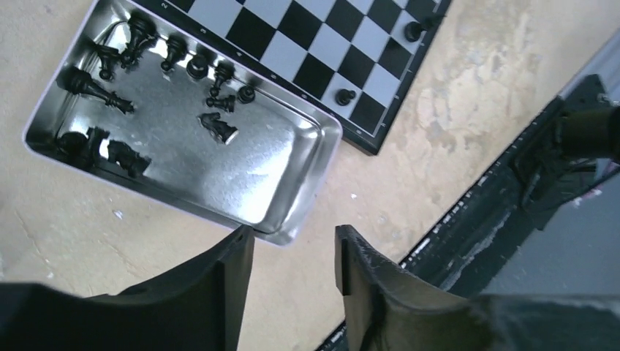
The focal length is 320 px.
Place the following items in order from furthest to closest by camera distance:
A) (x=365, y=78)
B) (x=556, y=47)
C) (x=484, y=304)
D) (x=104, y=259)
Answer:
(x=556, y=47)
(x=365, y=78)
(x=104, y=259)
(x=484, y=304)

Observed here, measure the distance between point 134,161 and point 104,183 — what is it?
0.033 meters

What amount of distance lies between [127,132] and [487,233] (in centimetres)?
40.3

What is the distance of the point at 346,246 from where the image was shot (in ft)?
0.406

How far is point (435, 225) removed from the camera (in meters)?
0.368

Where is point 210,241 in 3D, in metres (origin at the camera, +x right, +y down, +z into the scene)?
(-0.092, 0.056, 0.277)

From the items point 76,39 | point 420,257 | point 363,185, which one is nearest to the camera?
point 76,39

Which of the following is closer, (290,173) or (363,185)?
(290,173)

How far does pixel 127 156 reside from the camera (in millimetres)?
238

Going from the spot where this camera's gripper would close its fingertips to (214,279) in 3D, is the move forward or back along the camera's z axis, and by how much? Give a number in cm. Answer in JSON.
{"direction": "back", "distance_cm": 6.2}

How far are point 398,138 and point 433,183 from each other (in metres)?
0.071

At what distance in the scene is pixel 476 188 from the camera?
15.00 inches

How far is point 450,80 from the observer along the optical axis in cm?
35.8

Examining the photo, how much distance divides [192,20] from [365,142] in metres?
0.181

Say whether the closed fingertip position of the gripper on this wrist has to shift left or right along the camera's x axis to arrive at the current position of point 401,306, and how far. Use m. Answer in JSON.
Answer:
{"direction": "right", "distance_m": 0.024}

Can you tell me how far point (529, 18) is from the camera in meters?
0.396

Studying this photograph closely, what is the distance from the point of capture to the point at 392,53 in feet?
1.016

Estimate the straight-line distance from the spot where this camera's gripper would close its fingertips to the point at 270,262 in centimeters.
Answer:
16.3

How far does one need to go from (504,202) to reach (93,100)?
44.8cm

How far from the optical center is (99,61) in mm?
230

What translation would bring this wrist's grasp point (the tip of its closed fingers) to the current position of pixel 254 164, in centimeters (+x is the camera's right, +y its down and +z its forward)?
(-4.6, -3.8, 13.5)

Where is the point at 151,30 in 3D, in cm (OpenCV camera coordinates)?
(-12.3, -11.2, 23.5)

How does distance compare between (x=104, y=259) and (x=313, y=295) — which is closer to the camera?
(x=104, y=259)

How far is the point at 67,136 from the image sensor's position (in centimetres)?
22.2

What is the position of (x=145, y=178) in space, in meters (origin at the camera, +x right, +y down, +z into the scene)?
(-0.137, 0.000, 0.252)

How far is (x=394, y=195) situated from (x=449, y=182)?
0.078 m

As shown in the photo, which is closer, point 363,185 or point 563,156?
point 363,185
